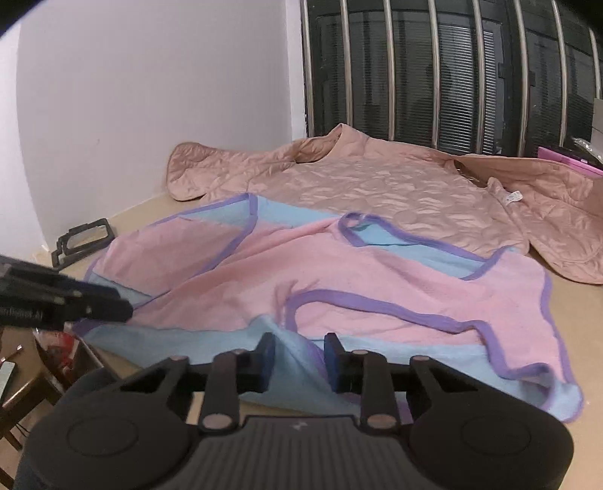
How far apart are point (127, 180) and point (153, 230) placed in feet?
0.761

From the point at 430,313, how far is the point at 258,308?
13.6cm

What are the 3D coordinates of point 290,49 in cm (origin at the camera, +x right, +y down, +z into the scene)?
(-3.8, -82.7, 79.6)

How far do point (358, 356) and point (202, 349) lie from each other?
0.397ft

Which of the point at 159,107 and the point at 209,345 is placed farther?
the point at 159,107

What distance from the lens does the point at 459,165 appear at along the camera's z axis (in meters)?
0.601

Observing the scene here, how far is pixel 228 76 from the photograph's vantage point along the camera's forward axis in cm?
64.3

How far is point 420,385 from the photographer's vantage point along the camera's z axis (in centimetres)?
7.3

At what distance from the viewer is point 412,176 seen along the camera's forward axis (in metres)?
0.557

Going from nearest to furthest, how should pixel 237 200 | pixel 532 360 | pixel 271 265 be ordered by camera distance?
1. pixel 532 360
2. pixel 271 265
3. pixel 237 200

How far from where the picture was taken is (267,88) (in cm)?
79.3

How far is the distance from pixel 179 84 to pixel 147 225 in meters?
0.402

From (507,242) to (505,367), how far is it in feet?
0.678

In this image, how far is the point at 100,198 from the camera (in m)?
0.461

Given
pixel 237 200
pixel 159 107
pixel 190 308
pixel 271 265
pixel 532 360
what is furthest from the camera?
pixel 159 107

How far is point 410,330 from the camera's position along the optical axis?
195 mm

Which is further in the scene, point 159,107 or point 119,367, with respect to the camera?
point 159,107

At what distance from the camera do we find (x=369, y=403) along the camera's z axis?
6.4cm

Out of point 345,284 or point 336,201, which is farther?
point 336,201

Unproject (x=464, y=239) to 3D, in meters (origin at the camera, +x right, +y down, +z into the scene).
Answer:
(0.202, -0.043, 0.304)

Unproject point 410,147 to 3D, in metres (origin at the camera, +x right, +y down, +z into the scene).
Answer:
(0.313, -0.363, 0.704)

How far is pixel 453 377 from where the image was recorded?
74 millimetres

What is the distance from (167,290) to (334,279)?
0.159 m
